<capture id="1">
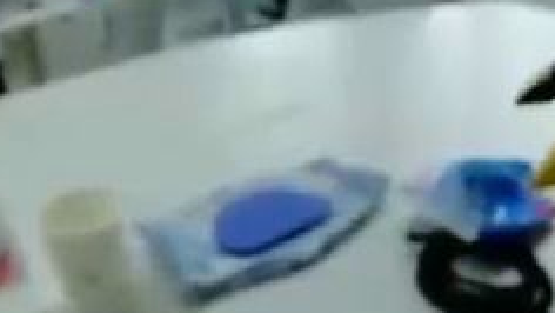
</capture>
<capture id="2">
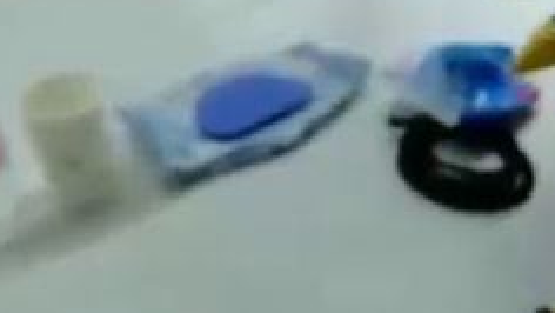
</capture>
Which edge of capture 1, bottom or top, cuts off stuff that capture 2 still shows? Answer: bottom
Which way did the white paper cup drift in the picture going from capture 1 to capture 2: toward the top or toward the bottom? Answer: toward the top
